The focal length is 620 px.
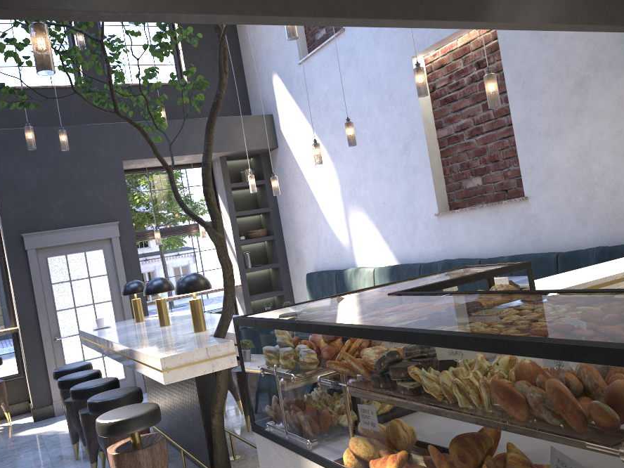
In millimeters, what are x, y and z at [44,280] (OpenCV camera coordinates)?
(-3231, 566, 7621)

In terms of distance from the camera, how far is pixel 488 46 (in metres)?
5.51

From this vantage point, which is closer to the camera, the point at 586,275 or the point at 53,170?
the point at 586,275

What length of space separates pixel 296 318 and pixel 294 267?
23.9ft

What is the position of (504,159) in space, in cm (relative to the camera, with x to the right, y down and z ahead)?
(172, -67, 554)

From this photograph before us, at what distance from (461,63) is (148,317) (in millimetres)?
4037

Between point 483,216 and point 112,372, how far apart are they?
5.02 metres

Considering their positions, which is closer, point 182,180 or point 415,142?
point 415,142

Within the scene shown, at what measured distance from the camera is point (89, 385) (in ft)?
16.0

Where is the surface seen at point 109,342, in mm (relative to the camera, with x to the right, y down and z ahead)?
(-1573, 847, 4891)

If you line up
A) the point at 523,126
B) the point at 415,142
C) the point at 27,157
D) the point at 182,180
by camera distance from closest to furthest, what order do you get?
the point at 523,126
the point at 415,142
the point at 27,157
the point at 182,180

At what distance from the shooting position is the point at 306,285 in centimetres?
908

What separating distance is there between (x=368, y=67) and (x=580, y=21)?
3561mm

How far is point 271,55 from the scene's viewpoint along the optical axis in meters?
8.98

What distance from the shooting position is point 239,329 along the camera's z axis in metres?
2.40

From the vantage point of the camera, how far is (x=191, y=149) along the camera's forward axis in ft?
28.3

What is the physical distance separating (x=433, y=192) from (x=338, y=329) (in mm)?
4738

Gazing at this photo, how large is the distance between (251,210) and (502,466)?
824 centimetres

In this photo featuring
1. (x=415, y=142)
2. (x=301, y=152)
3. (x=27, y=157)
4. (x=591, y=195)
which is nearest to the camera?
(x=591, y=195)

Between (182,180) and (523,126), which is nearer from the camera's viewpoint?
(523,126)

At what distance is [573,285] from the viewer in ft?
9.00

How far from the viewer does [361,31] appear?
6.94 meters

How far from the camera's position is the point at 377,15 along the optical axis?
2880 mm
